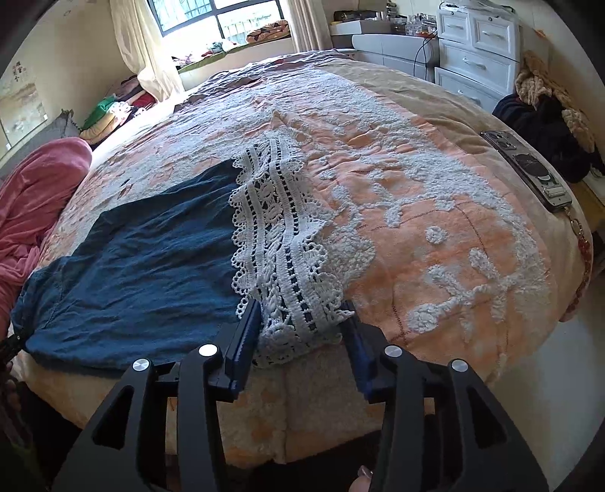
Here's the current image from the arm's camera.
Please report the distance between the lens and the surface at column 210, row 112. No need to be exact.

517 mm

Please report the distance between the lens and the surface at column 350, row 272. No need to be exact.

133 mm

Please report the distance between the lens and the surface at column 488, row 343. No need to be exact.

97 mm

